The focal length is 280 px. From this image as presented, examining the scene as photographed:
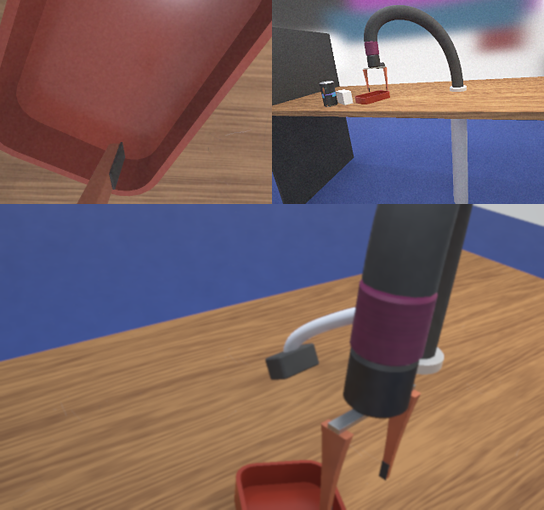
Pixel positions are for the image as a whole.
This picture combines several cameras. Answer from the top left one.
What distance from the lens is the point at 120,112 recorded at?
191mm

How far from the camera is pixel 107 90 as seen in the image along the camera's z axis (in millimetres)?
183

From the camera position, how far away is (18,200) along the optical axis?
0.26 metres

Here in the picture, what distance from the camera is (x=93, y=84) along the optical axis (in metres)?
0.18

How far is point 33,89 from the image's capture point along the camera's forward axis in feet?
0.63

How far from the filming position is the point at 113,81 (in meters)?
0.18

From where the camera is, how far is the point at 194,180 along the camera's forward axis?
216mm

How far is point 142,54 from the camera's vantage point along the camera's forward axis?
0.17 meters
